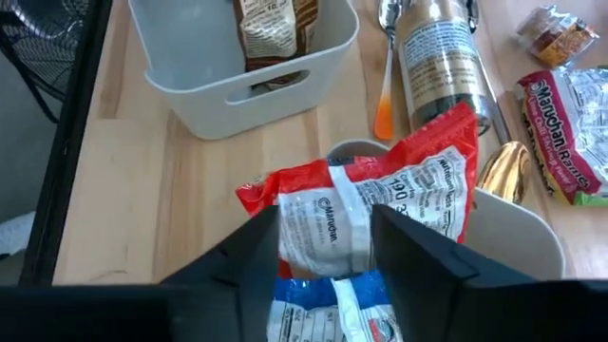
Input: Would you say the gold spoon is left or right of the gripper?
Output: right
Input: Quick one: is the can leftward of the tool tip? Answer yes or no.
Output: no
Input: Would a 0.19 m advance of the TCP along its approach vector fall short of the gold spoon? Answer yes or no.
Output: no
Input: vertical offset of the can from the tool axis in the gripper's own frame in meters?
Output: up: 0.060 m
